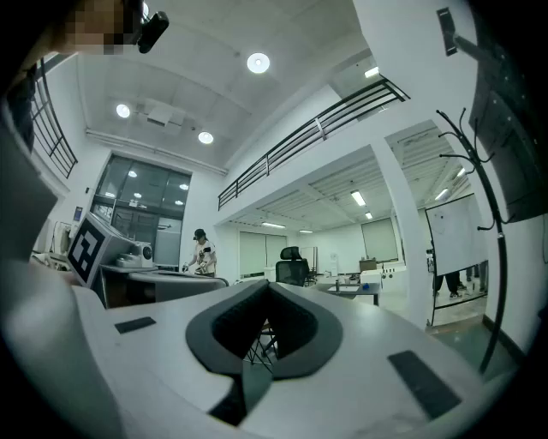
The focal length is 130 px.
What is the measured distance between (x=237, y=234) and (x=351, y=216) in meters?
4.753

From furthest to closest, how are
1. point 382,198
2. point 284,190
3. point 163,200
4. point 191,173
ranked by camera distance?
point 191,173 > point 163,200 > point 382,198 > point 284,190

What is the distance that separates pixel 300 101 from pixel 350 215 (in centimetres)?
427.0

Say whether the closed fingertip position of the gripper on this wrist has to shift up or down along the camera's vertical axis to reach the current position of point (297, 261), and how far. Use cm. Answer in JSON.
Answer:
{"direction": "down", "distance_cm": 48.1}

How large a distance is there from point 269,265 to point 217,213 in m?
3.391

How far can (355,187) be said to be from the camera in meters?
2.734

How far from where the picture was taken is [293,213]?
432.3cm

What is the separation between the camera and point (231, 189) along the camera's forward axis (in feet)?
14.273

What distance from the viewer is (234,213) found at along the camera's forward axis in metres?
3.792

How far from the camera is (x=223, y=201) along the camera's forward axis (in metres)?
4.694

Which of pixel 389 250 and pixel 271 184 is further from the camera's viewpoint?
pixel 389 250

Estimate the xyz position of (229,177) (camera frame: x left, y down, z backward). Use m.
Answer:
(1.625, -1.660, -4.873)

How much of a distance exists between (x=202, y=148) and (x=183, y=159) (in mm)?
823

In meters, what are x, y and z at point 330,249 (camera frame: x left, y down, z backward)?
(-2.967, 1.462, -5.963)

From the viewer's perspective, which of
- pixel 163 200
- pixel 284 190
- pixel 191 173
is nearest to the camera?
pixel 284 190

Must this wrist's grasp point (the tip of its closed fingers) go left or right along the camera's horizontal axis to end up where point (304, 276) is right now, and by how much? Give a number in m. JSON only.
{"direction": "right", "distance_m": 0.403}

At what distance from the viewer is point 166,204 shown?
387.4 centimetres

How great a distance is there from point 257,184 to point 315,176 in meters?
1.432

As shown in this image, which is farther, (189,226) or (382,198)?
(189,226)

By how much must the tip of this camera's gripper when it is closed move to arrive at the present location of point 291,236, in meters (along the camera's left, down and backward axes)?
(-1.183, 0.891, -7.030)

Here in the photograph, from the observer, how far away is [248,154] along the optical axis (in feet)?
13.146

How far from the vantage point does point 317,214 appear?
4477 millimetres

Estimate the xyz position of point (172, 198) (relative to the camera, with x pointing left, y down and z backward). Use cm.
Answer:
(352.7, -74.9, -403.5)

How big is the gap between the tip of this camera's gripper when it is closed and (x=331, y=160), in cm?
204.9

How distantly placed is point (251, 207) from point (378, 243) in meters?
5.471

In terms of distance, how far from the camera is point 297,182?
224.6 centimetres
